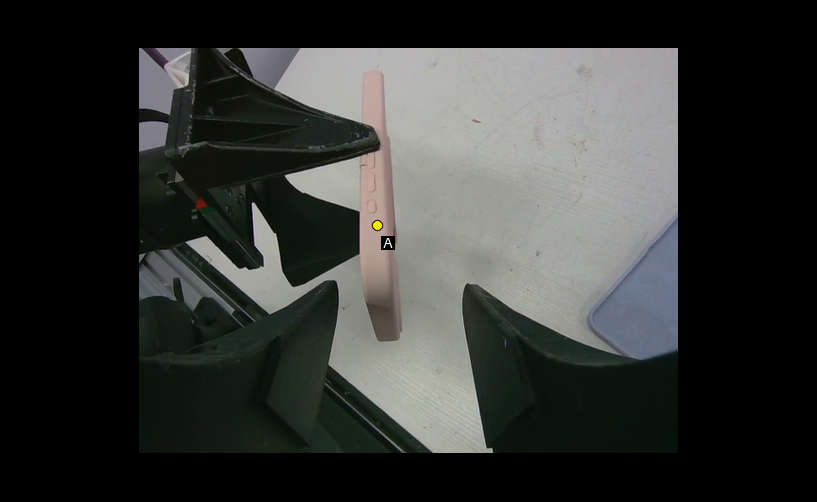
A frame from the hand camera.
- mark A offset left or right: left by 1 centimetre
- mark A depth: 13 centimetres
